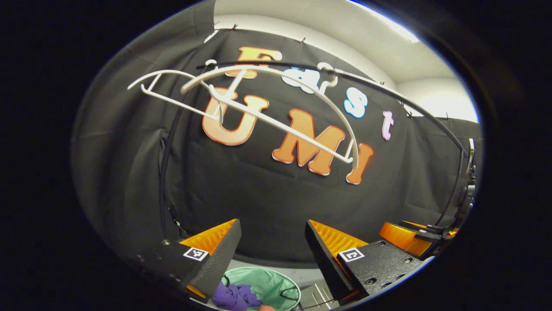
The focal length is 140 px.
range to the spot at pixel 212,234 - 3.9 in
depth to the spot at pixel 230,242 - 4.0 in
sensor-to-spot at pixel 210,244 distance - 3.2 in
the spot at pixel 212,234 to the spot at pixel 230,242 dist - 0.8 in
